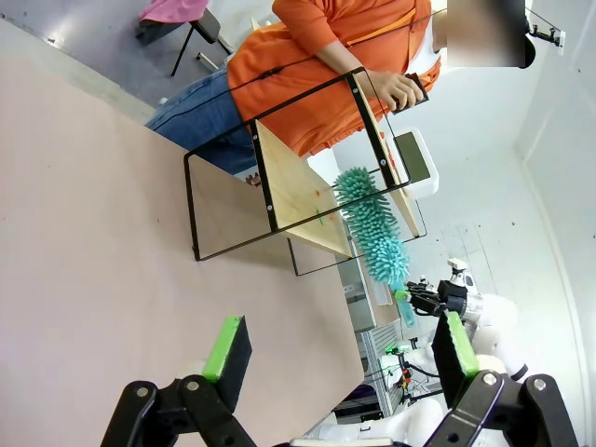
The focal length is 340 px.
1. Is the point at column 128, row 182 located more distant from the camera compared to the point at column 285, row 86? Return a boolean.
False
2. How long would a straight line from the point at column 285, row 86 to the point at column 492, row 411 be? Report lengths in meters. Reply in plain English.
My estimate is 0.788 meters.
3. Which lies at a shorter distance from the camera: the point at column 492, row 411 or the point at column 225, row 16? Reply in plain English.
Closer: the point at column 492, row 411
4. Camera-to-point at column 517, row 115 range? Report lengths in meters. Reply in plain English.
3.344 meters from the camera.
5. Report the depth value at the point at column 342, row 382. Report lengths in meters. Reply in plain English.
1.008 meters, roughly.
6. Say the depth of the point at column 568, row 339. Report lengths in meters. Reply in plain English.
It's 2.974 meters away.
